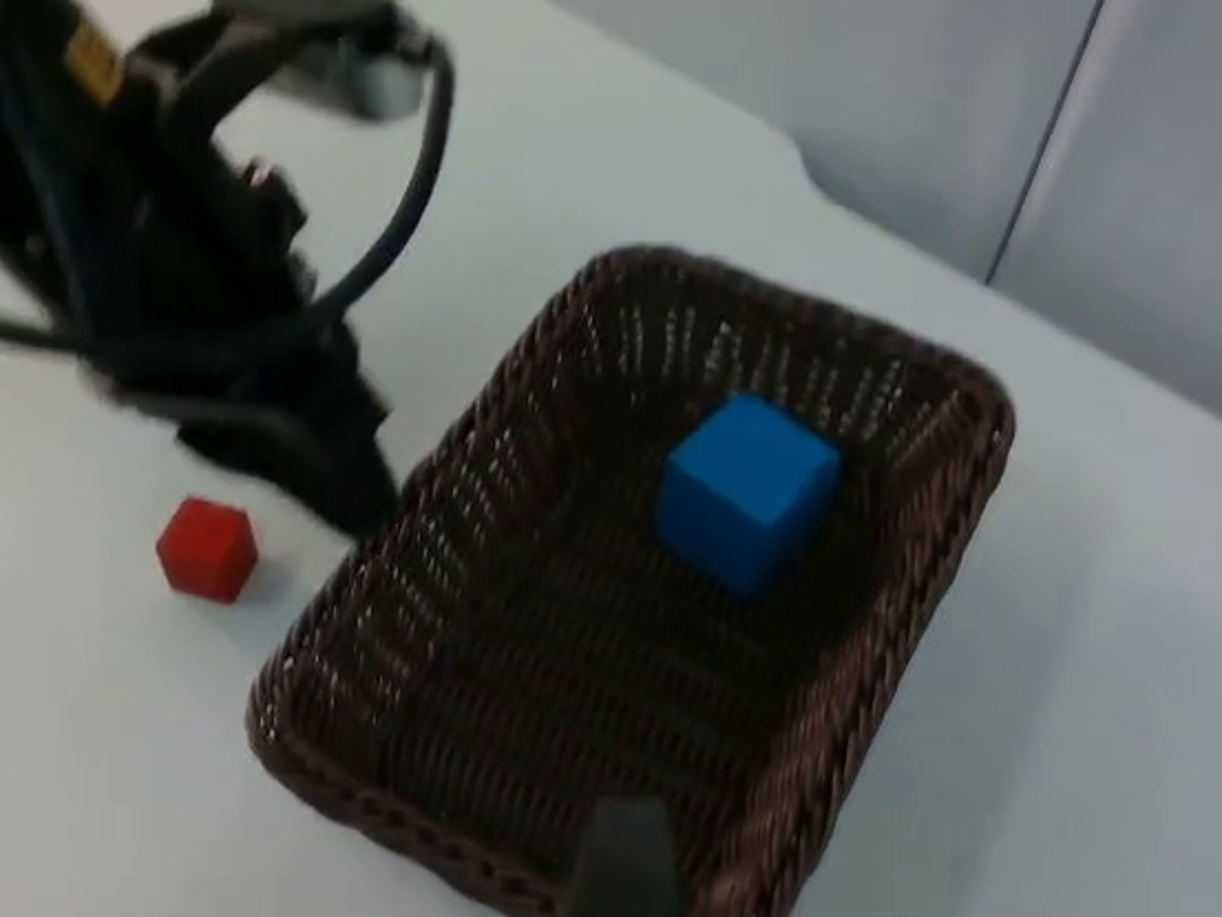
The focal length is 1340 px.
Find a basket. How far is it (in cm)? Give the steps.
Pixel: (330, 666)
Endpoints: (410, 475), (884, 712)
Size in the image = sqrt((884 - 410)^2 + (712 - 475)^2) = 530 px
Real size: about 19.4 cm
Depth = focal length * real size / size in the image = 1340 * 19.4 / 530 = 49.0 cm
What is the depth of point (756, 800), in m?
0.49
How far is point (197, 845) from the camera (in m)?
0.50
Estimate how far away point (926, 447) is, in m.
0.56
